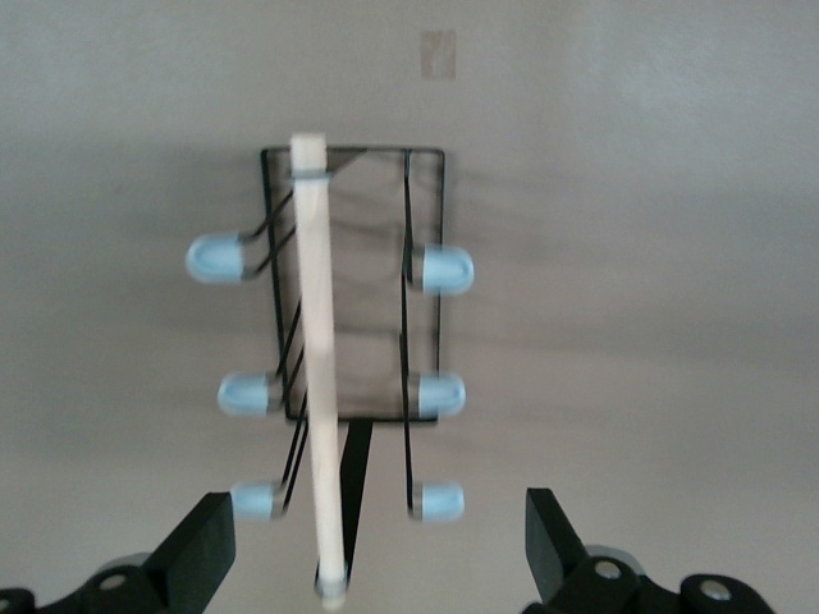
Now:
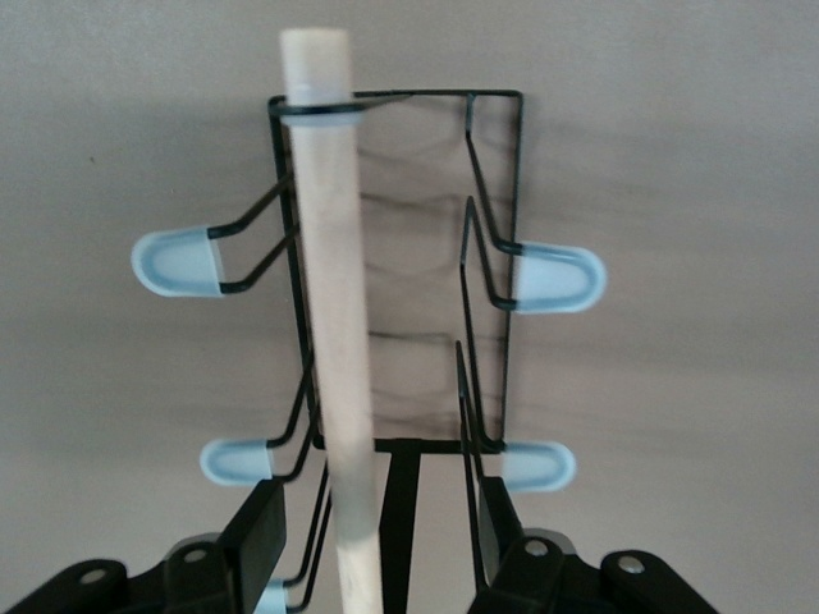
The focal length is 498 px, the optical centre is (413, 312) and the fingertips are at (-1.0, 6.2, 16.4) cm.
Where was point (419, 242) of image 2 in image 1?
[370, 257]
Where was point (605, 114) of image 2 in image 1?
[504, 167]
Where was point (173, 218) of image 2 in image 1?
[179, 236]
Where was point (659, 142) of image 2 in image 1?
[542, 187]
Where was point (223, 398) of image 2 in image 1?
[212, 382]
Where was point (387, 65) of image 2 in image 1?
[348, 128]
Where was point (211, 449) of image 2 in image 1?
[226, 383]
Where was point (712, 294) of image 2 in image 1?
[587, 297]
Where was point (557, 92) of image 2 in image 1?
[469, 151]
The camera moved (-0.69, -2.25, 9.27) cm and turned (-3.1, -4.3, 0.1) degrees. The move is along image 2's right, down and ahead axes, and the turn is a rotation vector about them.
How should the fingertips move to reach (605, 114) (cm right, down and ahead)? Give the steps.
Match in image 1: (504, 167)
Lens distortion: small
Corrected for the turn = (504, 167) rotated by (3.1, 4.3, -0.1) degrees = (545, 134)
Parallax in x = 545 − 605 = -60 px
Pixels from centre = 545 − 413 = 132 px
Depth = (focal length × move right − pixels from centre × move ahead) / parallax = (498 × (-0.69) − 132 × 9.27) / (-60) = (-343.62 − 1223.64) / (-60) = -1567.26 / (-60) = 26.1 cm
Right of the camera ≈ 10.2 cm
Down from the camera ≈ -10.5 cm
From the fingertips = (right, down, depth) − fingertips = (10.2, -10.5, 26.1) − (-1.0, 6.2, 16.4) = (11.2, -16.7, 9.7) cm
Is that point where the fingertips would close? no
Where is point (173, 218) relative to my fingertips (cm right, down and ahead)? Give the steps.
Match in image 1: (179, 236)
Lens distortion: small
Corrected for the turn = (179, 236) rotated by (3.1, 4.3, -0.1) degrees = (221, 211)
Parallax in x = 221 − 173 = 48 px
Pixels from centre = 221 − 413 = -192 px
Depth = (focal length × move right − pixels from centre × move ahead) / parallax = (498 × (-0.69) − (-192) × 9.27) / 48 = (-343.62 − (-1779.84)) / 48 = 1436.22 / 48 = 29.9 cm
Right of the camera ≈ -14.6 cm
Down from the camera ≈ -5.8 cm
From the fingertips = (right, down, depth) − fingertips = (-14.6, -5.8, 29.9) − (-1.0, 6.2, 16.4) = (-13.6, -12.0, 13.5) cm
Is that point where the fingertips would close? no
